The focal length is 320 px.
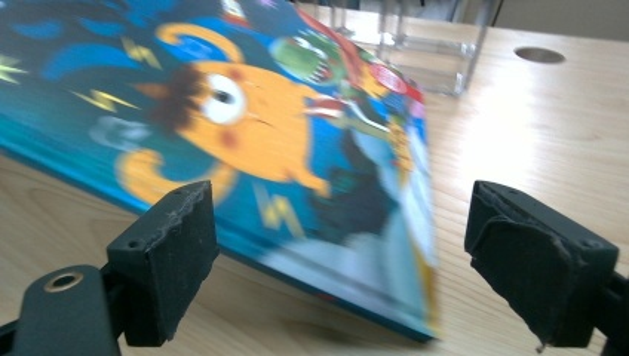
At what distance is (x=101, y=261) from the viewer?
16.4 centimetres

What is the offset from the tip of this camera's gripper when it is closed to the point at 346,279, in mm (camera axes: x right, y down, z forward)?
(5, 36, 23)

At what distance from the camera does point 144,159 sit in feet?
0.42

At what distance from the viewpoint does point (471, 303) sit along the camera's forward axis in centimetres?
14.5

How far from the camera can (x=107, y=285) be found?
0.06 m

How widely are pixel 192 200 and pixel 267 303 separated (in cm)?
8.5

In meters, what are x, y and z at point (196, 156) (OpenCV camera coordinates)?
(-0.051, -0.009, 0.139)

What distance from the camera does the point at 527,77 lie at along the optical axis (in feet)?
1.04

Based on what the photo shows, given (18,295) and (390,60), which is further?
(390,60)

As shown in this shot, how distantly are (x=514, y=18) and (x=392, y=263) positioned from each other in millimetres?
1504

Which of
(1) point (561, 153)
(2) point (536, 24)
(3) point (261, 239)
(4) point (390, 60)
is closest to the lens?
(3) point (261, 239)

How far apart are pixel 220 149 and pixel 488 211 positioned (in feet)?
0.36

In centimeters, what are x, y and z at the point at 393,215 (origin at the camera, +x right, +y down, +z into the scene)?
(4.1, 2.0, 16.8)

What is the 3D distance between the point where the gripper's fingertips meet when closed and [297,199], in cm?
4.0

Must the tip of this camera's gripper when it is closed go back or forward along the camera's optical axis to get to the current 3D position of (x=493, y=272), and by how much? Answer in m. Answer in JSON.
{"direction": "back", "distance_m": 0.030}

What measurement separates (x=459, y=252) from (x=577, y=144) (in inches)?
5.84

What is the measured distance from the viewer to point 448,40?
1.302ft

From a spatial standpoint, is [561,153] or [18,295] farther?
[561,153]

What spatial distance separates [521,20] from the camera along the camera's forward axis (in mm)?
1258

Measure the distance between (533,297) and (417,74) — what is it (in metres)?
0.29

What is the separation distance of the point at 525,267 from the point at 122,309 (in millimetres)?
85

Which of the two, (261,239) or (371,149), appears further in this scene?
(371,149)

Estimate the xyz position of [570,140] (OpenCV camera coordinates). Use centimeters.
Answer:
(18.9, -2.8, 23.6)

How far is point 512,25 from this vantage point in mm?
1279

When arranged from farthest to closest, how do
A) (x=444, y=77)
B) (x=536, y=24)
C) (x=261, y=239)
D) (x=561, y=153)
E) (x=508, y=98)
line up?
(x=536, y=24) > (x=444, y=77) > (x=508, y=98) > (x=561, y=153) > (x=261, y=239)

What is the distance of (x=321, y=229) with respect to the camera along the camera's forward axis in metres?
0.14

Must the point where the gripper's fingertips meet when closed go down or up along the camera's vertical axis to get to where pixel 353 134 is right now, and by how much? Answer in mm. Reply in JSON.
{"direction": "up", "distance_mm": 33}
